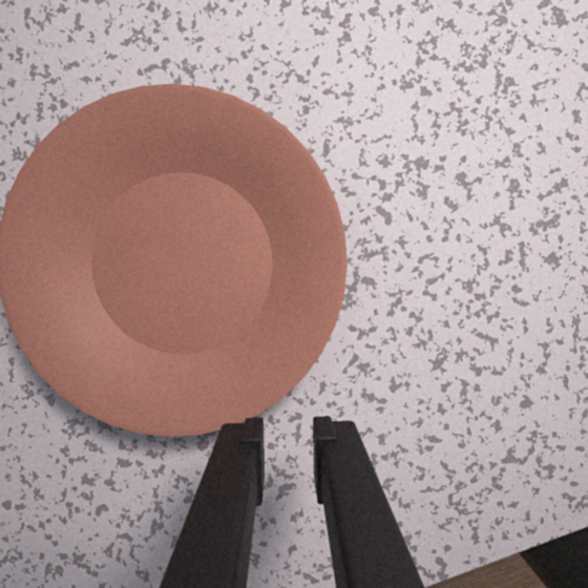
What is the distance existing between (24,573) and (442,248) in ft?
0.91

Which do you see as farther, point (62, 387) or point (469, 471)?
point (469, 471)

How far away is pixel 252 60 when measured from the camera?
0.699 feet

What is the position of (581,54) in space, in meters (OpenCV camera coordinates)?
(0.144, -0.121, 0.211)

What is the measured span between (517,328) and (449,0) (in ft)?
0.56

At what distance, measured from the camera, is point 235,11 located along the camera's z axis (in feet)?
0.70

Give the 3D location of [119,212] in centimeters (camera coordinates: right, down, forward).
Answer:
(-8.8, -4.1, 21.2)

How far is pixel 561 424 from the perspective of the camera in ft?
0.71

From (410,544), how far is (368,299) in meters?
0.13

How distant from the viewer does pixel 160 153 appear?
0.21m

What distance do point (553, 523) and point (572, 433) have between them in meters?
0.05

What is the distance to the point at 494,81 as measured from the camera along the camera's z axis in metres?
0.21

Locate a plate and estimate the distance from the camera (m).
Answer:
(171, 259), 0.213 m

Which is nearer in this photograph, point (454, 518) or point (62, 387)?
point (62, 387)

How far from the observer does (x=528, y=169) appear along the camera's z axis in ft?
0.70

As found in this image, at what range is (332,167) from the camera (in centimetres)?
21.4

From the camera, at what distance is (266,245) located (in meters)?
0.21
